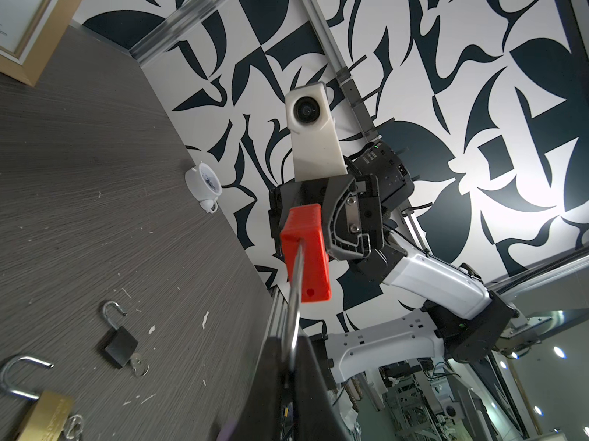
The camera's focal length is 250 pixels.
Kindly provide the distance between the shackle seen at (295, 298) and pixel (117, 127). Answer in a sentence.
Answer:
Going straight from the shackle seen at (295, 298) to pixel (117, 127) covers 19.4 inches.
How far off is the padlock seen at (306, 259) from whoever took this picture? Answer in a sentence.
Answer:
The picture puts the padlock seen at (306, 259) at a depth of 4.8 inches.
If you measured straight from the padlock seen at (306, 259) to pixel (254, 112) with a ruler, what would you get? Answer in a sentence.
Answer:
The padlock seen at (306, 259) and pixel (254, 112) sit about 25.1 inches from each other.
Which object has the greater depth, pixel (411, 21) or the shackle seen at (295, 298)? Answer in a sentence.
Answer:
Between the shackle seen at (295, 298) and pixel (411, 21), the one that lies farther from the camera is pixel (411, 21).
What depth does the camera see pixel (254, 112) at? Tell me briefly.
Answer:
From the lens, pixel (254, 112) is about 26.5 inches away.
